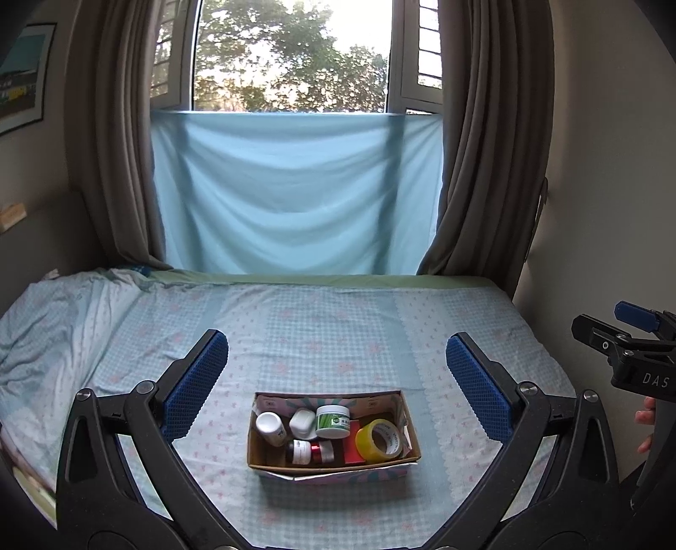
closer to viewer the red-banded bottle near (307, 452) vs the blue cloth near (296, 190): the red-banded bottle
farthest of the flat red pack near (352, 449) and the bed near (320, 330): the bed
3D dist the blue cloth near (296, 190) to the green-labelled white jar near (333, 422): 31.8in
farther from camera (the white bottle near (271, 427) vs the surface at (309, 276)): the surface at (309, 276)
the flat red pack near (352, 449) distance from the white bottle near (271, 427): 6.7in
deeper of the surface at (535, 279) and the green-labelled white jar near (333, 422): the surface at (535, 279)
